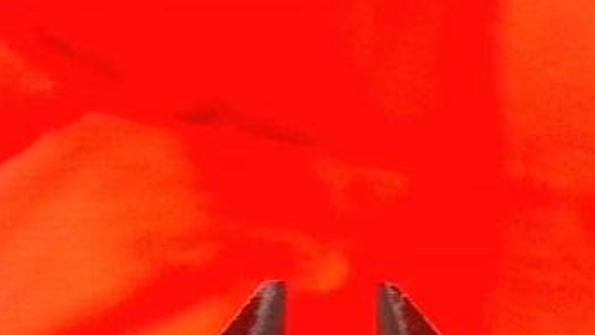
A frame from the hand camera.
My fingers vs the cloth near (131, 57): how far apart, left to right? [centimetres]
5.9 cm to the left
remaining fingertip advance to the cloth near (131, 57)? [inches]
3.4 in
